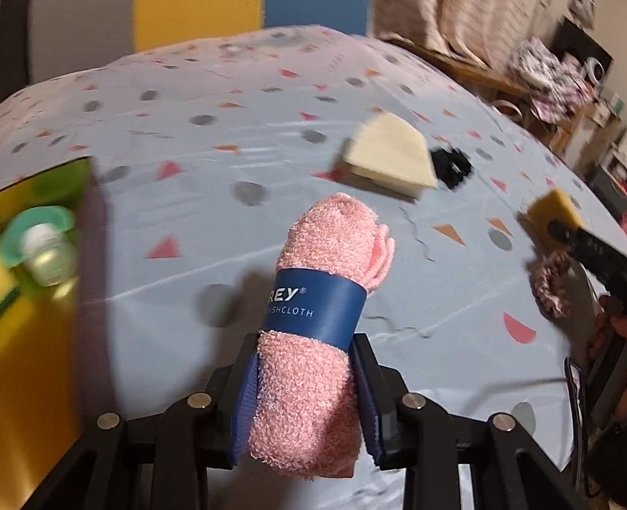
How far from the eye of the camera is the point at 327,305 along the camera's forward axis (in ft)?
0.36

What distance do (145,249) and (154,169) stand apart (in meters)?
0.10

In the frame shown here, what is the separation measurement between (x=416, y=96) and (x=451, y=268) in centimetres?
39.9

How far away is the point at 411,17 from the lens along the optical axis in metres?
0.88

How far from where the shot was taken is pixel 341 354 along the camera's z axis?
0.10 m

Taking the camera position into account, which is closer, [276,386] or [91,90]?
[276,386]

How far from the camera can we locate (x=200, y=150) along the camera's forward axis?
0.30 metres

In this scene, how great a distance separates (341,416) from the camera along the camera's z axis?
0.299ft

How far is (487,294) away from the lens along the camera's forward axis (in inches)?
9.28

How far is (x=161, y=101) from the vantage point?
0.40 meters

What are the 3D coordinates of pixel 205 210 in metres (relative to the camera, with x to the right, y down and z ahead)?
(-0.089, -0.037, 0.242)

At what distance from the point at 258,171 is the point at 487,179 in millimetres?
307

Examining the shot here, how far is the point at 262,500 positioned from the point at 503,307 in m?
0.23

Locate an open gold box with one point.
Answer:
(36, 362)

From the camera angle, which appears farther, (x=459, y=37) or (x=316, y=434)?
(x=459, y=37)

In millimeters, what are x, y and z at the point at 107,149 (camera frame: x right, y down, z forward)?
(-239, -125, 286)

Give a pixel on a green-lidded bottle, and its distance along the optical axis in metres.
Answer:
[46, 250], 0.156 metres

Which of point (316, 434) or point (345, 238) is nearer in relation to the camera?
point (316, 434)

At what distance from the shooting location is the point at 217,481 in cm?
12.2

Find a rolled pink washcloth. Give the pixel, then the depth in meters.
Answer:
[312,311], 0.108 meters
